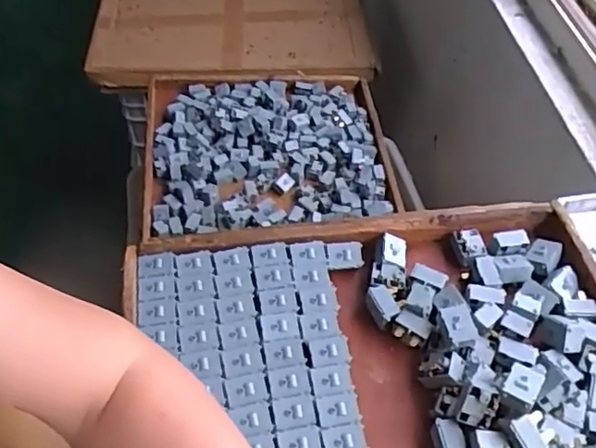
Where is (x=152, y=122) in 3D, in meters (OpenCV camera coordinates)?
(-0.255, -0.177, 1.090)

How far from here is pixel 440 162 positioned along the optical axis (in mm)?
1564

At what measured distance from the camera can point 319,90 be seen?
119.1cm

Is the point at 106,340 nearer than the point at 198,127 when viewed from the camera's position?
Yes

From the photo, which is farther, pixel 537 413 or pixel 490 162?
pixel 490 162

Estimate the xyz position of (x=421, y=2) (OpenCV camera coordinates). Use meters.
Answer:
(0.312, -0.559, 1.573)

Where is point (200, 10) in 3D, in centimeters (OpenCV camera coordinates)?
(-24.4, -53.2, 155.6)

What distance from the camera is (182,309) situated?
19.85 inches

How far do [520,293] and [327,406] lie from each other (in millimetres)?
201

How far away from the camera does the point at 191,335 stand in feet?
1.605

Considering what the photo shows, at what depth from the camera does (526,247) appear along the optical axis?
569 millimetres

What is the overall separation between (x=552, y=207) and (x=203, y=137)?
2.089 feet

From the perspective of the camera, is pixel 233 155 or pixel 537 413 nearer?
pixel 537 413

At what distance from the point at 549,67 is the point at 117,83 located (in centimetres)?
86.1

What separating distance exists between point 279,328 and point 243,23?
46.81 inches

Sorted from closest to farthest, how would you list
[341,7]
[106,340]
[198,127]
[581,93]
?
[106,340] → [581,93] → [198,127] → [341,7]

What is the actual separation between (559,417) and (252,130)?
74.7 centimetres

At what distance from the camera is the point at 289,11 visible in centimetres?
154.1

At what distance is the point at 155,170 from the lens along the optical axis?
1.026 m

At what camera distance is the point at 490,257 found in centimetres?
56.2

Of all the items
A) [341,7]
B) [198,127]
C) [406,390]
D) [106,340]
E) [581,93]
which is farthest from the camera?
[341,7]

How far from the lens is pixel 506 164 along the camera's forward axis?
1465mm

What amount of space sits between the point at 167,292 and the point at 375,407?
19.1 cm
